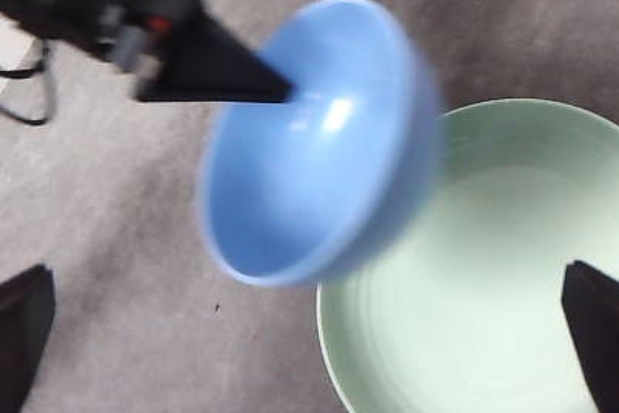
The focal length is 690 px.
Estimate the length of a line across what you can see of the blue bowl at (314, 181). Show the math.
Actual size ≈ 13.6 cm
Opposite edges: (241, 279), (404, 32)
Size in pixels = √((404 − 241)² + (279 − 32)²) = 296 px
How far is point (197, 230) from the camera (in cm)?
52.4
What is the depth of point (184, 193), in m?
0.555
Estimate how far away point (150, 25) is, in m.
0.322
